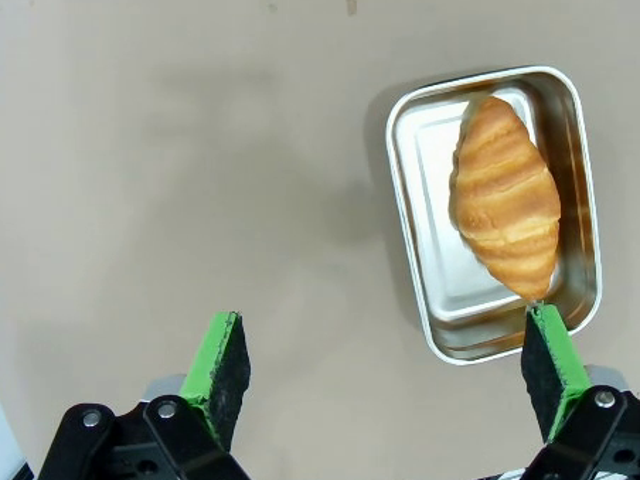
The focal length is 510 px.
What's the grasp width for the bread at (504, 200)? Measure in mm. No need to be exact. roughly 71 mm
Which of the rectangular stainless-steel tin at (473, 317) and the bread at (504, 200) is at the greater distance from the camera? the rectangular stainless-steel tin
